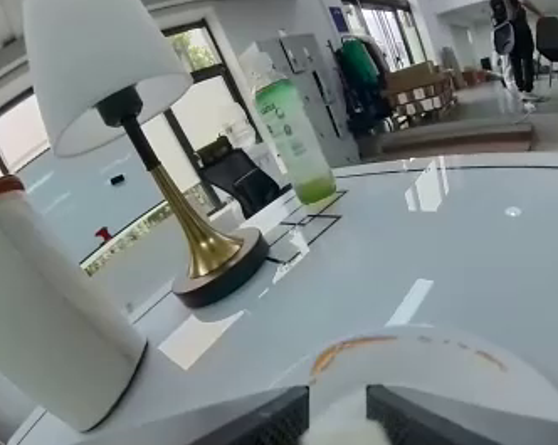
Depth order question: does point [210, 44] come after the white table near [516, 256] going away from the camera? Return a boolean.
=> True
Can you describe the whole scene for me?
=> A gripper is reaching over a glossy white table that holds a lamp, a bottle with green on it, a white cylindrical object and a pale round item with orange-brown marks. Behind the table is a bright indoor space with windows, an office chair, grey cabinets and stacked boxes. Someone in dark clothing is partly visible in the far background.
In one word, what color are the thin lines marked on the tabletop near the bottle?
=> Black
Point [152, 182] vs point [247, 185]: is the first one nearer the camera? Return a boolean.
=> False
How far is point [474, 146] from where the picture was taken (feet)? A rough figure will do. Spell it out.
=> Seven feet
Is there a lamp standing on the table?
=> Yes, a lamp is standing on the table.
